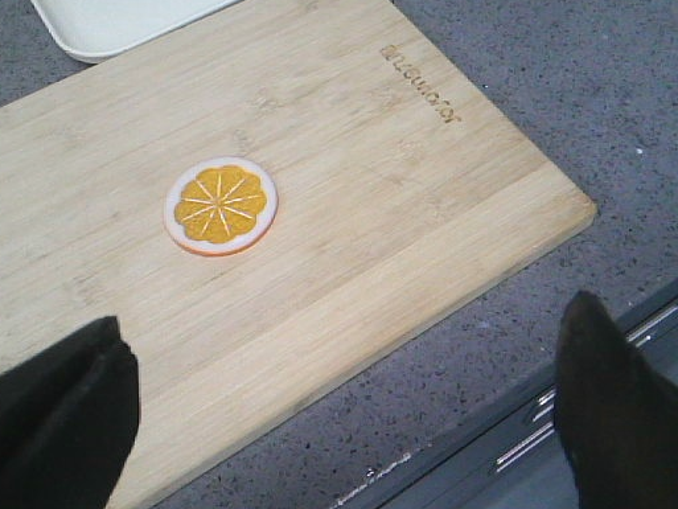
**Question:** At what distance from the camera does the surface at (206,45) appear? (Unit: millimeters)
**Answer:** Roughly 394mm

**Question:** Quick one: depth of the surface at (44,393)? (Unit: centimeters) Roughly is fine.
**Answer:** Roughly 8cm

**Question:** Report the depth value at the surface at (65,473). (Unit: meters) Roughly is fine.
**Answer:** Roughly 0.09m

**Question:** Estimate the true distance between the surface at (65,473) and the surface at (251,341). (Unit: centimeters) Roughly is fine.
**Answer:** Roughly 21cm

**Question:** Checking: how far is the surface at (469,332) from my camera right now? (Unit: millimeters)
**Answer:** Roughly 309mm

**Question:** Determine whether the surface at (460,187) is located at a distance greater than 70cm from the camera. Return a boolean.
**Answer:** False

